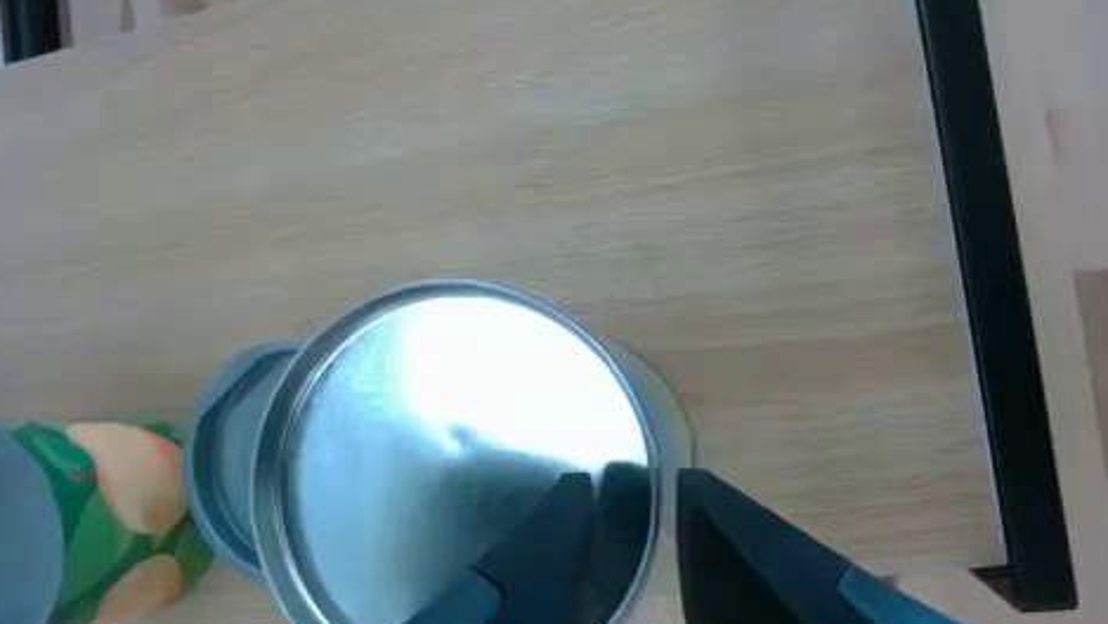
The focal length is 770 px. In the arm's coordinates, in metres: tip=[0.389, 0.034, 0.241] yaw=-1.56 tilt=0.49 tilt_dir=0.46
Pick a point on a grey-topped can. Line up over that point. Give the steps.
Grey-topped can: pixel (235, 398)
Going straight down, the gripper lands at: (683, 473)
Gap right in the image: about -0.119 m
Gap up in the image: about 0.020 m
Image right, in the arm's axes = (cos(yaw), sin(yaw)) = (cos(-1.56), sin(-1.56)) = (0.011, -1.000)
Image up, in the arm's axes = (-sin(yaw), cos(yaw)) = (1.000, 0.011)
Move = gap right * image right + gap up * image up = -0.119 * (0.011, -1.000) + 0.020 * (1.000, 0.011) = (0.019, 0.119) m
Goal = tip + move = (0.389, 0.034) + (0.019, 0.119) = (0.408, 0.153) m
Length of the move = sqrt(0.019^2 + 0.119^2) = 0.121 m
Lined up before the move (within 0.02 m)? 0.121 >= 0.02, so no
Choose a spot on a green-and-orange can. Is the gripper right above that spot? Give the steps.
Green-and-orange can: pixel (29, 540)
Going straight down, the gripper lands at: (683, 473)
Gap right in the image: about -0.159 m
Gap up in the image: about -0.016 m
Image right, in the arm's axes = (cos(yaw), sin(yaw)) = (cos(-1.56), sin(-1.56)) = (0.011, -1.000)
Image up, in the arm's axes = (-sin(yaw), cos(yaw)) = (1.000, 0.011)
Move = gap right * image right + gap up * image up = -0.159 * (0.011, -1.000) + (-0.016) * (1.000, 0.011) = (-0.018, 0.159) m
Goal = tip + move = (0.389, 0.034) + (-0.018, 0.159) = (0.371, 0.193) m
Length of the move = sqrt((-0.018)^2 + 0.159^2) = 0.160 m
Lined up (within 0.02 m)? 0.160 >= 0.02, so no
